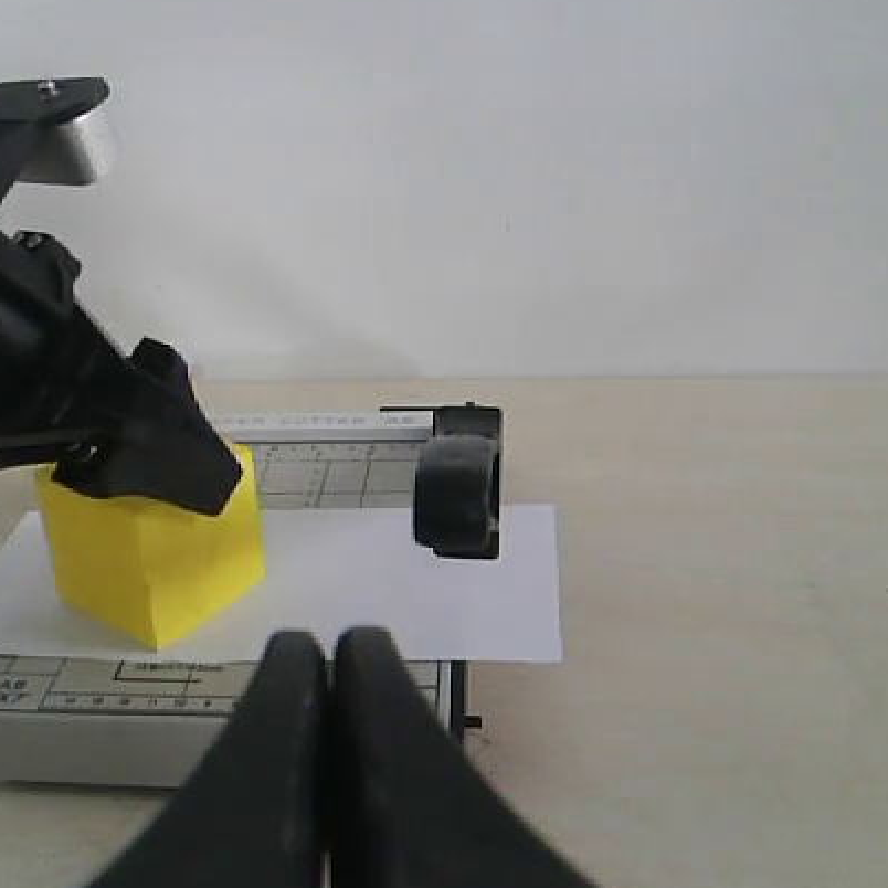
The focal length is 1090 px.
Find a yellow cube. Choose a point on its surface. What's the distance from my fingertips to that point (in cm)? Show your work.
Where the fingertips would meet: pixel (329, 704), depth ≈ 12.0 cm
Yellow cube: pixel (149, 566), depth ≈ 39.6 cm
Ahead = object depth - fingertip depth = 39.6 - 12.0 = 27.6 cm
Right of the fingertips ≈ -6.7 cm
Down from the fingertips ≈ 2.3 cm
Straight-line distance = √(ahead² + right² + down²) = √(27.6² + (-6.7)² + 2.3²) = 28.5 cm
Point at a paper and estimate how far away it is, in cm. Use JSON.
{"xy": [345, 566], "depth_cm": 45.4}
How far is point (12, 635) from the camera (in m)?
0.428
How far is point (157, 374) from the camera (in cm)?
36.9
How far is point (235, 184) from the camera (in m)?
0.670
